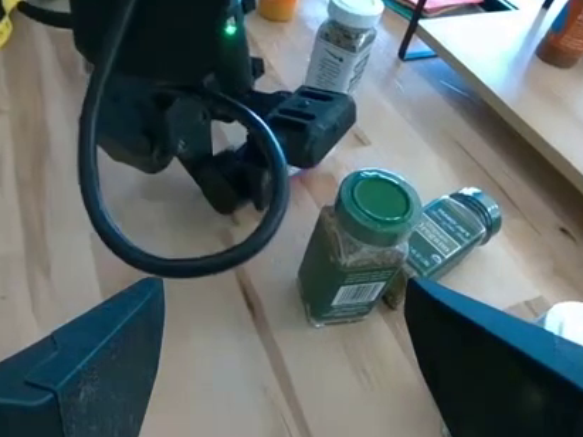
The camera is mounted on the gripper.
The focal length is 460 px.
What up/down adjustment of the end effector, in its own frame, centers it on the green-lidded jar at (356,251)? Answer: 0.05 m down.
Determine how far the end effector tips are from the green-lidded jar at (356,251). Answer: About 0.14 m.
